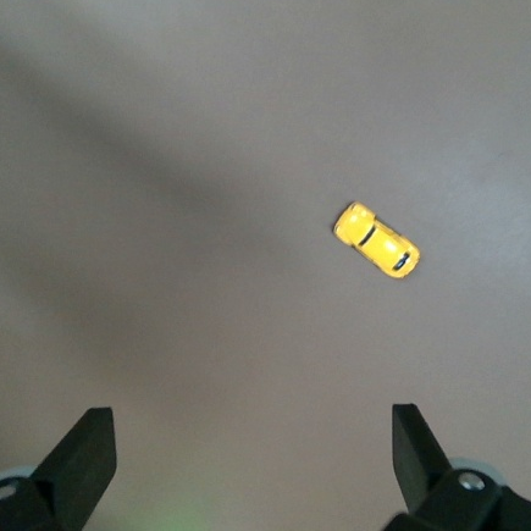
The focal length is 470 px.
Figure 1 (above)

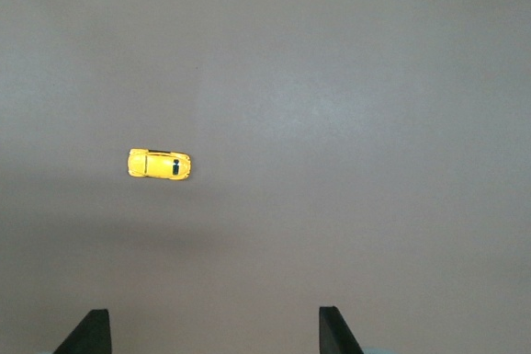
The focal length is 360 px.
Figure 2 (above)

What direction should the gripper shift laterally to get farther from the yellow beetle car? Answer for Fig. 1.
Left
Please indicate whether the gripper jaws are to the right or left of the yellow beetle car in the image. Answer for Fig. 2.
Right
